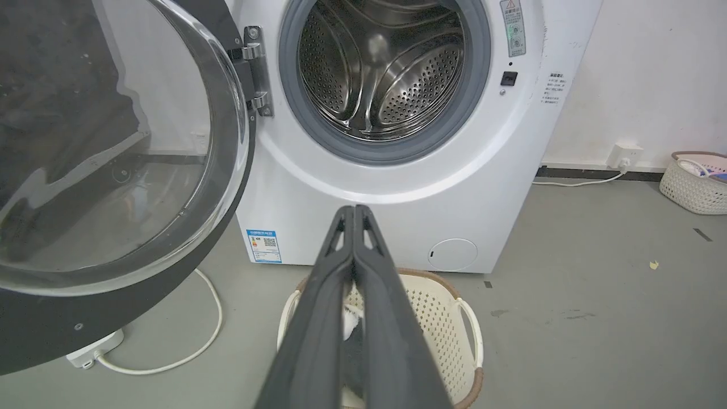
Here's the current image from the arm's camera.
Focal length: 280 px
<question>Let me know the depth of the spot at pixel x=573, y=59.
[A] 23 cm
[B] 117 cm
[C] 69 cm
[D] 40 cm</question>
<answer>D</answer>
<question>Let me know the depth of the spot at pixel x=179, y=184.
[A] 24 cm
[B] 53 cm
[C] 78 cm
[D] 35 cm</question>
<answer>D</answer>
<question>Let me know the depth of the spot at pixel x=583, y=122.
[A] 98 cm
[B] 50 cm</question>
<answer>A</answer>
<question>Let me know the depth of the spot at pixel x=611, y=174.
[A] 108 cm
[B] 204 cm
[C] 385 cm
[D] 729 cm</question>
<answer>A</answer>
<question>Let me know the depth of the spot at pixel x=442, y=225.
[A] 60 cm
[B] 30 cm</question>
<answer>A</answer>
